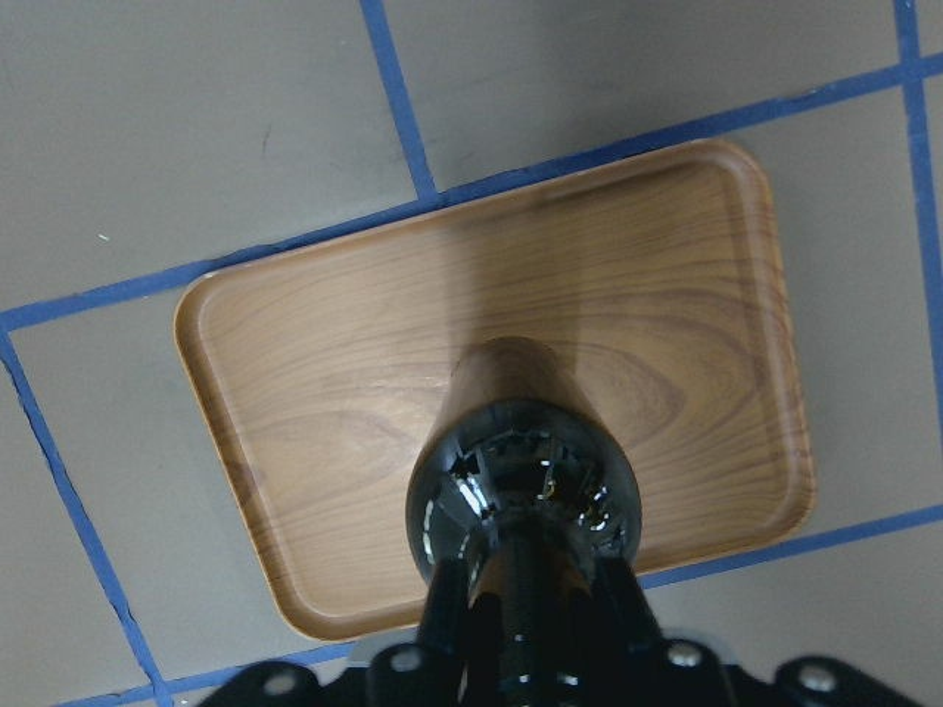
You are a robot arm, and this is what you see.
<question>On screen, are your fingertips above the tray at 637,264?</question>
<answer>No.</answer>
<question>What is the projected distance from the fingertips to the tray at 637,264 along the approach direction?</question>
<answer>198 mm from the fingertips.</answer>
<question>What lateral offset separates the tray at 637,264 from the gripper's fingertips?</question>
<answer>70 mm to the right or so.</answer>
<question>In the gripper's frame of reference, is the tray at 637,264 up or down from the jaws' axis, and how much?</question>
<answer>Move 84 mm up.</answer>
